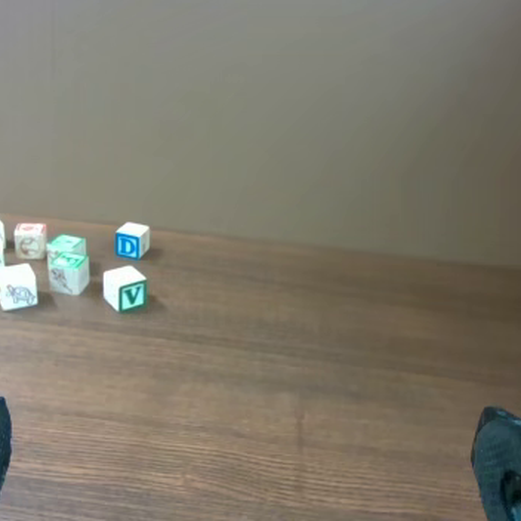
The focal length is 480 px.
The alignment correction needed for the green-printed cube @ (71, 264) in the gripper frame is 16.4cm to the left and 12.7cm down.
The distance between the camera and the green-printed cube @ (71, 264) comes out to 45.3cm.
